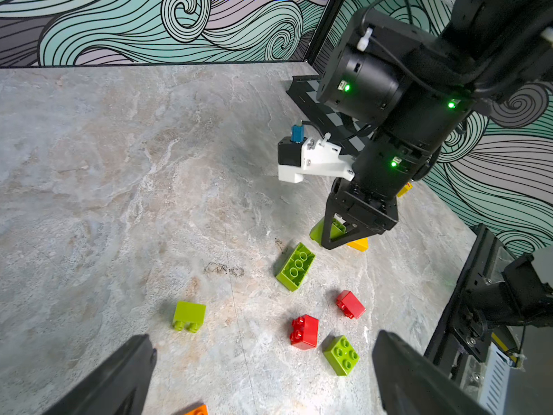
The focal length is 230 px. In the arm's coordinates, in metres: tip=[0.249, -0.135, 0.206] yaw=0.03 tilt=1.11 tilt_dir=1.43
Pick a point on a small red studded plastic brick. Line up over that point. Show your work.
Small red studded plastic brick: at (348, 303)
Going straight down, the gripper lands at: (201, 371)
Error right in the image ≈ 0.194 m
Error up in the image ≈ 0.078 m
Image right, in the arm's axes = (cos(yaw), sin(yaw)) = (cos(0.03), sin(0.03)) = (1.000, 0.030)
Image up, in the arm's axes = (-sin(yaw), cos(yaw)) = (-0.030, 1.000)
Move = error right × image right + error up × image up = 0.194 × (1.000, 0.030) + 0.078 × (-0.030, 1.000) = (0.192, 0.084) m
Goal = tip + move = (0.249, -0.135) + (0.192, 0.084) = (0.441, -0.051) m
Length of the move = √(0.192² + 0.084²) = 0.210 m
Lined up to begin with (within 0.02 m)? 0.210 ≥ 0.02, so no
